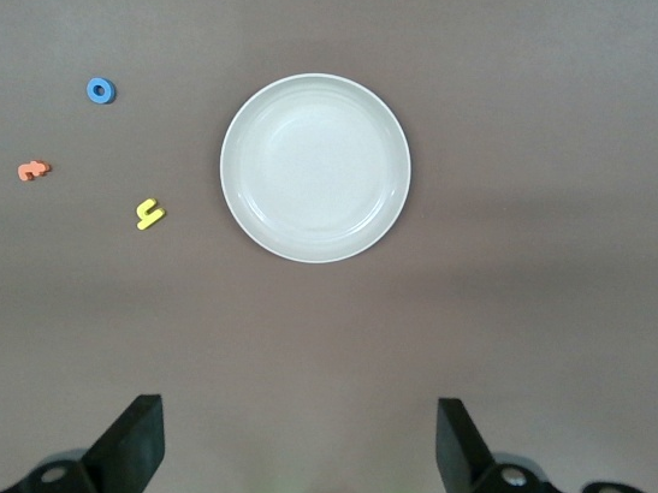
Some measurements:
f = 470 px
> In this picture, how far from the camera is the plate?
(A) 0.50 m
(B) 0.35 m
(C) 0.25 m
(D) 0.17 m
(A) 0.50 m
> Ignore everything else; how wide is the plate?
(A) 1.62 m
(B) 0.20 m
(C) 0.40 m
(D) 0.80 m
(B) 0.20 m
